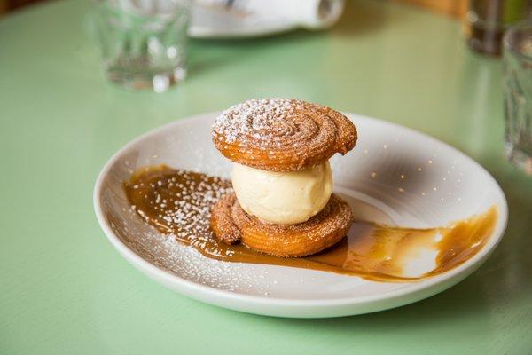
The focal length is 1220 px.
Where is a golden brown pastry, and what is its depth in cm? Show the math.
Pixel: (282, 177)
Endpoints: (280, 98), (284, 256)
Span in the image = √((284 − 280)² + (256 − 98)²) = 158 px
Physical span ≈ 8.4 cm
Distance from the camera = focal length × physical span / span in the image = 1220 × 8.4 / 158 = 64.9 cm
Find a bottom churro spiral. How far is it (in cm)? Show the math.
Pixel: (282, 234)
Endpoints: (213, 227), (348, 229)
Span in the image = √((348 − 213)² + (229 − 227)²) = 135 px
Physical span ≈ 7.3 cm
Distance from the camera = focal length × physical span / span in the image = 1220 × 7.3 / 135 = 66.0 cm
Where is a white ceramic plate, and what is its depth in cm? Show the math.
Pixel: (353, 180)
Endpoints: (105, 230), (505, 209)
Span in the image = √((505 − 105)² + (230 − 209)²) = 401 px
Physical span ≈ 22.6 cm
Distance from the camera = focal length × physical span / span in the image = 1220 × 22.6 / 401 = 68.8 cm
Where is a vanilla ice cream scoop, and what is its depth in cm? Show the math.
Pixel: (283, 193)
Endpoints: (235, 193), (331, 193)
Span in the image = 331 − 235 = 96 px
Physical span ≈ 5.1 cm
Distance from the camera = focal length × physical span / span in the image = 1220 × 5.1 / 96 = 64.8 cm
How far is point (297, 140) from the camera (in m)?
0.629
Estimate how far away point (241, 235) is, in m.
0.660
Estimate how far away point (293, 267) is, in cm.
64.2
